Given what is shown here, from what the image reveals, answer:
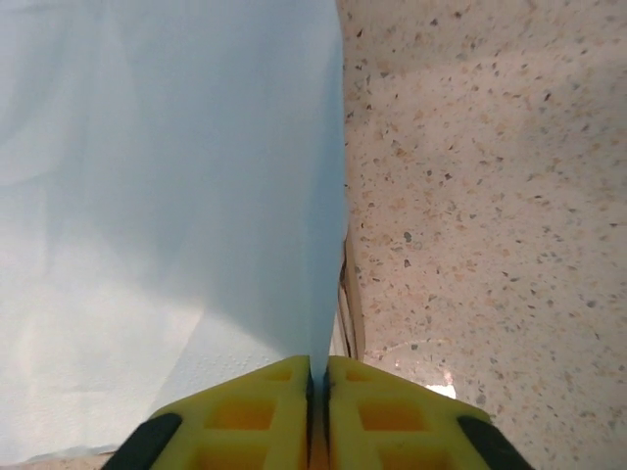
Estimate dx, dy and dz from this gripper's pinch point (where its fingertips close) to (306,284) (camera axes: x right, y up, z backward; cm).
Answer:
(-0.4, 1.3, -6.7)

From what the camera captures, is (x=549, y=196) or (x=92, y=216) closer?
(x=549, y=196)

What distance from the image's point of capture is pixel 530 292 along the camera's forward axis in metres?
0.159

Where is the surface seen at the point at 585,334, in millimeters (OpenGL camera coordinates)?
(114, -42, -158)

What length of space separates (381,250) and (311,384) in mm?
96

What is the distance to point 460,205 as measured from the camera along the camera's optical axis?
157mm

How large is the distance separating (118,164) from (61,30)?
0.189ft

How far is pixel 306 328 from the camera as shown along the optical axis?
16.3cm

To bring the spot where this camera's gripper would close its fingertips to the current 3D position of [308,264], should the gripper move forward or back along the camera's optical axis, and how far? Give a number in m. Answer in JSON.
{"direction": "forward", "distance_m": 0.066}

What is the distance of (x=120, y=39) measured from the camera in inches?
5.90

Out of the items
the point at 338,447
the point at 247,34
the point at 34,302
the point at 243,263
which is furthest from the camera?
the point at 34,302

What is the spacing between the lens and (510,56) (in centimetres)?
14.1

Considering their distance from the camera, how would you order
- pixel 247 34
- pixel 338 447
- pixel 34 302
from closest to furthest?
pixel 338 447
pixel 247 34
pixel 34 302

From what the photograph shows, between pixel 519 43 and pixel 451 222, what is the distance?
71 mm

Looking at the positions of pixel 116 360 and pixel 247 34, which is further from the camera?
pixel 116 360

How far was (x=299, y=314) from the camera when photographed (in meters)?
0.163

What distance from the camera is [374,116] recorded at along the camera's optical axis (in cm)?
15.5

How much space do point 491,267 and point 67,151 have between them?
0.190 m

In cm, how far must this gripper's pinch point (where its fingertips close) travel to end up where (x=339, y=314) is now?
7.7

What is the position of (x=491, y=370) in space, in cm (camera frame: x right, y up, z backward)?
(8.0, -6.1, -17.0)

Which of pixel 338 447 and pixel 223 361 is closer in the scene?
pixel 338 447

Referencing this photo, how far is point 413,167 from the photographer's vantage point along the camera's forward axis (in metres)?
0.157

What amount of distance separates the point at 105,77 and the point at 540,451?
252 mm

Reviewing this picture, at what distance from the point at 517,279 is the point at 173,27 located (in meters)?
0.171

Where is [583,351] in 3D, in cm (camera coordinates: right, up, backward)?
(11.5, -5.0, -16.0)

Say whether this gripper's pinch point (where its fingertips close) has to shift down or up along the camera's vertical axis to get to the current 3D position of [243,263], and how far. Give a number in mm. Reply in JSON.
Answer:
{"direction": "up", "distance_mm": 22}

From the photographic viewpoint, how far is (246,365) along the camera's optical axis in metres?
0.169
